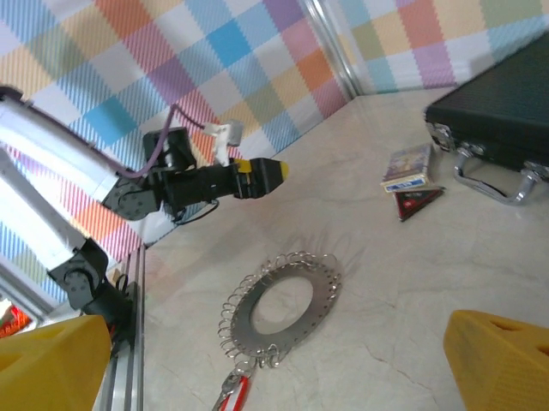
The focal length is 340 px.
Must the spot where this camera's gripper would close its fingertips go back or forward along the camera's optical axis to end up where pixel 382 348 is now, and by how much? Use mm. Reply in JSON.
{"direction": "forward", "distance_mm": 193}

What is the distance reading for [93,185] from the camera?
1.617 ft

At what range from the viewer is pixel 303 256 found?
45.2 centimetres

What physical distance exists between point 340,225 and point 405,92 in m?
0.45

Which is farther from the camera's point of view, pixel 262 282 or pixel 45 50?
pixel 45 50

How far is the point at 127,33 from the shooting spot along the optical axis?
2.529 ft

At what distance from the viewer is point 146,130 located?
0.83 m

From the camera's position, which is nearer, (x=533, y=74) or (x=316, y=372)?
(x=316, y=372)

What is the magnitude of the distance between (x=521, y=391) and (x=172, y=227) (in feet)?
2.97

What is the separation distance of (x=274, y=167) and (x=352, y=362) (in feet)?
1.10

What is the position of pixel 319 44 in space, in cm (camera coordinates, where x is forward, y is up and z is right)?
(92.6, 45.0, 13.5)

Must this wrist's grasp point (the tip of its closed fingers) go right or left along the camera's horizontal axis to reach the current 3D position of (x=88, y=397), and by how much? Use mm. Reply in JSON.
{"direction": "left", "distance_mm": 48}

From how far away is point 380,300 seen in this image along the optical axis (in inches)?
12.83

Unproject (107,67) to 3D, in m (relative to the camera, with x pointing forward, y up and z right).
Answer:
(0.774, 0.324, -0.377)

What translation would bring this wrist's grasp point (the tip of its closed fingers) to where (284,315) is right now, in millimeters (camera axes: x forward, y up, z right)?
(290, -89, 14)

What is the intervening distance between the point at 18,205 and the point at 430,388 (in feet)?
1.84

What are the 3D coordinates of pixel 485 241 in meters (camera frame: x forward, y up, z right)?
(0.314, -0.032, 0.203)

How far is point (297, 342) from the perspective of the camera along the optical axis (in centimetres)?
33.4

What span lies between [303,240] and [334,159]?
234 mm

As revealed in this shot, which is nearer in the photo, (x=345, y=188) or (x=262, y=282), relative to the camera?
(x=262, y=282)

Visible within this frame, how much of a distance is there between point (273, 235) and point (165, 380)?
0.26 metres

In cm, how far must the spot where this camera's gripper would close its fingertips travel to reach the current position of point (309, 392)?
23.4

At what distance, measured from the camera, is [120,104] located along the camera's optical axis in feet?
2.63

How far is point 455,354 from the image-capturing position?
0.293 feet

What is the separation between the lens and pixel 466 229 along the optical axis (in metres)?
0.34

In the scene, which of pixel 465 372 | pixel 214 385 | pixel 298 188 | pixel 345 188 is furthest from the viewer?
pixel 298 188

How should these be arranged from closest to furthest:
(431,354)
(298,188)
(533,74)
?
(431,354) < (533,74) < (298,188)
